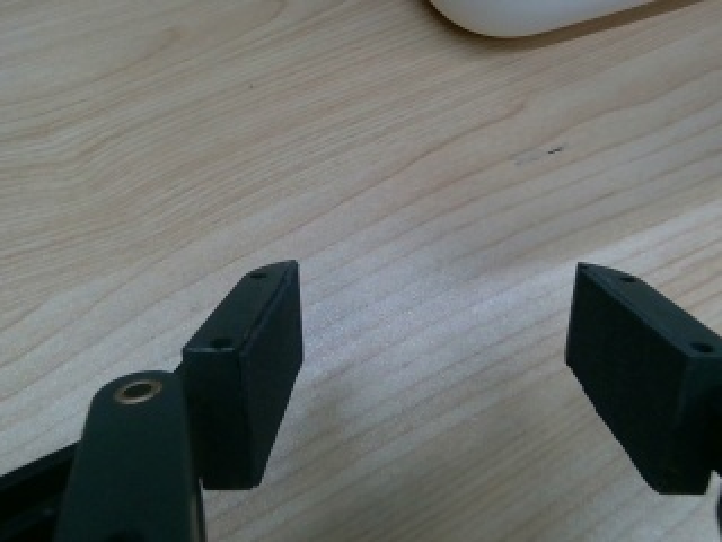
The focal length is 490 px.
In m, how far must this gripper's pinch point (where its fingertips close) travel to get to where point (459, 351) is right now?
0.019

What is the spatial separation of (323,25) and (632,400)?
0.167 metres

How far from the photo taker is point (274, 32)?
184 millimetres

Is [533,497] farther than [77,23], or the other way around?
[77,23]

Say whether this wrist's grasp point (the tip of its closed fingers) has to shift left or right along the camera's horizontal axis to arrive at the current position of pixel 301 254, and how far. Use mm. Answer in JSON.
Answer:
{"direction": "left", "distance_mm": 33}

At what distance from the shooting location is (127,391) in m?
0.068

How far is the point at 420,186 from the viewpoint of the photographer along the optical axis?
5.82 inches

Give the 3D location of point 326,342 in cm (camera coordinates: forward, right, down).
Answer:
(12.6, -0.9, 1.8)

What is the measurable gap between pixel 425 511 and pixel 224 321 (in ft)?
0.209

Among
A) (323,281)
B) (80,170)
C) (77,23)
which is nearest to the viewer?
(323,281)

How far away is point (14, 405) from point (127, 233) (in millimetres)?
51

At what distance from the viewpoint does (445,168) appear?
0.151 meters

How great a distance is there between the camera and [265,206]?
0.146 m

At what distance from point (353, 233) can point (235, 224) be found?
0.112ft

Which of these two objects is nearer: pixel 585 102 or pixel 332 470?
pixel 332 470

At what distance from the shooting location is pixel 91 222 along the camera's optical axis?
0.479ft

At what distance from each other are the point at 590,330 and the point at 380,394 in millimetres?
52

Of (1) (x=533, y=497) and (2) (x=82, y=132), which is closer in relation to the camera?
(1) (x=533, y=497)

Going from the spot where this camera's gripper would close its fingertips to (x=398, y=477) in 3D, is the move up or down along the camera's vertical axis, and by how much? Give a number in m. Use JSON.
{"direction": "down", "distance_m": 0.039}

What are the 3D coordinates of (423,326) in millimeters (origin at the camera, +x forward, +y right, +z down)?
(127, 16, 14)

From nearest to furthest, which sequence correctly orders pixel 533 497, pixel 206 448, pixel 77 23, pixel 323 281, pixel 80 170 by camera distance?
pixel 206 448
pixel 533 497
pixel 323 281
pixel 80 170
pixel 77 23

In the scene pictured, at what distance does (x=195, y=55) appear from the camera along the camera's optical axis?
17.9 cm

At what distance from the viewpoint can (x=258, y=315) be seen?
7.8cm

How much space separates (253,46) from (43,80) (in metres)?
0.073

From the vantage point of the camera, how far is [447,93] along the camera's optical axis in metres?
0.166

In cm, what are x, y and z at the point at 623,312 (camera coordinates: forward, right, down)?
(7.8, 4.3, 0.7)

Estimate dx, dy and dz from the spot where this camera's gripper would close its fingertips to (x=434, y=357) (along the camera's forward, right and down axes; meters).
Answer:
(0.010, 0.003, 0.014)
